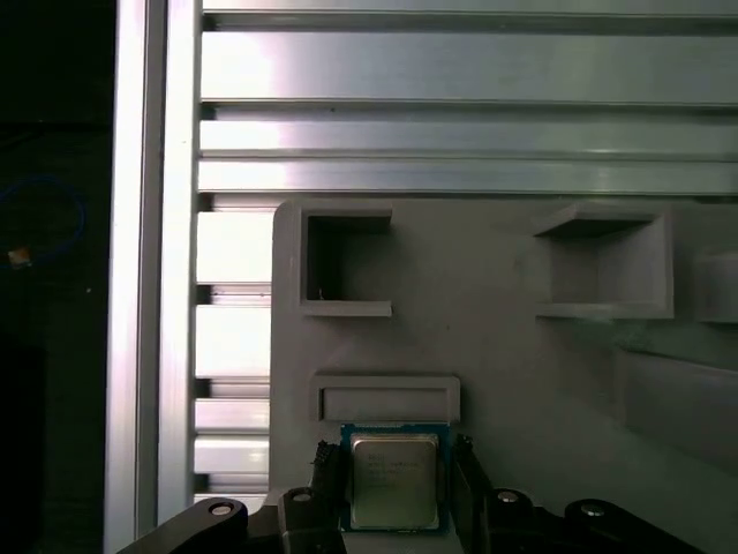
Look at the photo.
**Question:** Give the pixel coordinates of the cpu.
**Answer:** [396, 483]

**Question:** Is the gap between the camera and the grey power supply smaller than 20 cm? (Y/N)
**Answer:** I can't find the grey power supply in this picture.

